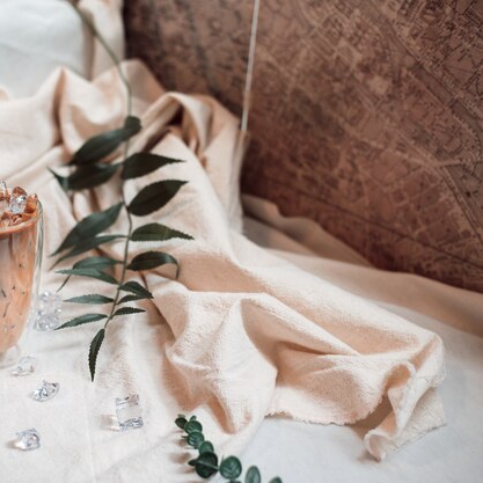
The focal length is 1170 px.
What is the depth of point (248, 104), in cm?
115.5
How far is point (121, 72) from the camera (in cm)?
115.9
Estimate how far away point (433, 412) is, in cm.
88.9
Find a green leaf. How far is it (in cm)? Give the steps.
Pixel: (105, 143)
Endpoints: (71, 163), (139, 122)
Size in pixels = sqrt((139 - 71)**2 + (163 - 122)**2) = 79 px
Physical size ~ 7.5 cm
Distance from the camera = focal length * physical size / size in pixels = 1170 * 7.5 / 79 = 111.1 cm
